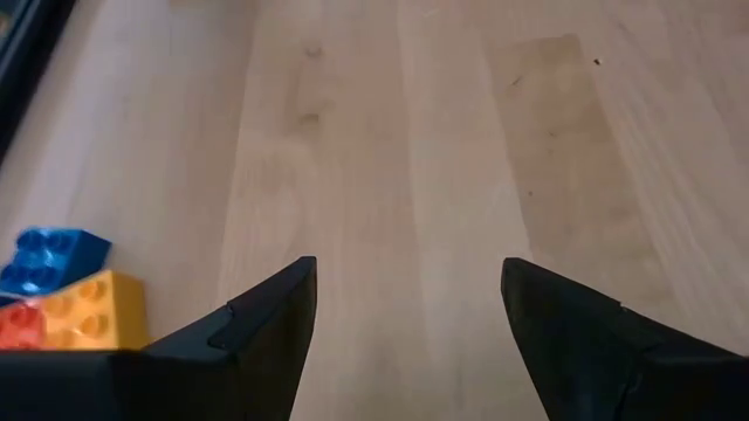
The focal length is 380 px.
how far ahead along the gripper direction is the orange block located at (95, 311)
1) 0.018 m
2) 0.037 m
2
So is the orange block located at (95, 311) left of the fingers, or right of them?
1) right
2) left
2
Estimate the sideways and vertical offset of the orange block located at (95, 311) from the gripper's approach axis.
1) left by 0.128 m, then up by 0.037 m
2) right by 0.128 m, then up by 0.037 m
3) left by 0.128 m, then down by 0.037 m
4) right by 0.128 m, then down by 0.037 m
3
